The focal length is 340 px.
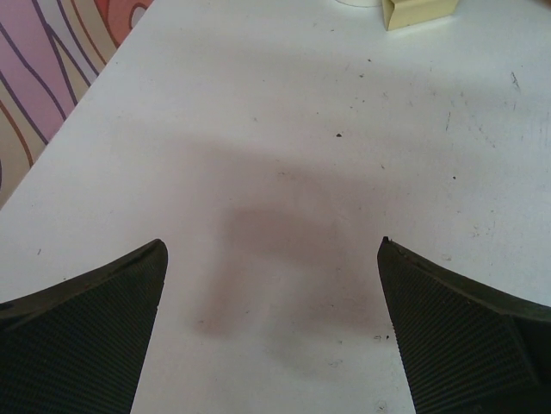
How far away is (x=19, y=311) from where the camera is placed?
73mm

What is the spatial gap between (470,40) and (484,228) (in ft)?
0.484

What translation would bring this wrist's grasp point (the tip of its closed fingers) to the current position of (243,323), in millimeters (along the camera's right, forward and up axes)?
(-16, 37, -46)

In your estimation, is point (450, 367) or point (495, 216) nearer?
point (450, 367)

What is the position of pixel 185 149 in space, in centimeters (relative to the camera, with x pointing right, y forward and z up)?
(-6.4, 23.9, 4.0)

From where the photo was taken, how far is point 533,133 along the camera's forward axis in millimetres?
210

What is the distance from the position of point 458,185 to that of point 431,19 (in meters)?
0.138

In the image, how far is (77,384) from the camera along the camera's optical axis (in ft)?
0.268

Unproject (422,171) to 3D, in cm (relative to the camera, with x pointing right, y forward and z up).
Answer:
(9.1, 20.9, 2.2)

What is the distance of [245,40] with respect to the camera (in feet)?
0.903

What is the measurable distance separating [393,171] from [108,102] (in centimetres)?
22.4

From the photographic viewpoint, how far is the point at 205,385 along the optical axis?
0.578 feet

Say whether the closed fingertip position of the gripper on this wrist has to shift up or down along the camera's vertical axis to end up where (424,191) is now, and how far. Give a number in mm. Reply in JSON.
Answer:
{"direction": "up", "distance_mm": 27}

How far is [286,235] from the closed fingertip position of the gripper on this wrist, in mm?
55

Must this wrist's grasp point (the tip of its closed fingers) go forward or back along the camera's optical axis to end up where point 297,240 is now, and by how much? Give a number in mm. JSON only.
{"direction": "forward", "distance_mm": 52}

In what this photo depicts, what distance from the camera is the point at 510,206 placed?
0.193 meters

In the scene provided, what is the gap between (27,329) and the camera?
0.213 feet

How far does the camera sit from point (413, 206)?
0.201 m

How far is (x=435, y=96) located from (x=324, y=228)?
0.402 ft

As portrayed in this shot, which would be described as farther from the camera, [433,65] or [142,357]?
[433,65]

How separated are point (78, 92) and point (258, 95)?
8.26 inches

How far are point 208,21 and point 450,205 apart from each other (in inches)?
9.66

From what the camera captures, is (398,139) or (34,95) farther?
(34,95)

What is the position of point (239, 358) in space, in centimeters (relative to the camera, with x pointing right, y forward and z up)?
(-1.9, 18.0, -8.1)

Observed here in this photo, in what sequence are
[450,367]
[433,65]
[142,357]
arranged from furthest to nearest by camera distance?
[433,65], [142,357], [450,367]

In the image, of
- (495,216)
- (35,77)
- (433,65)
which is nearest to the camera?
(495,216)

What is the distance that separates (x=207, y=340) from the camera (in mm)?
185
